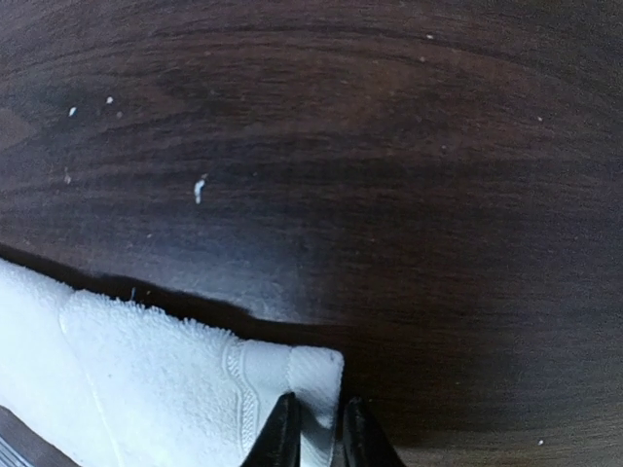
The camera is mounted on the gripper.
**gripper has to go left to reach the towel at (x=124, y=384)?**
yes

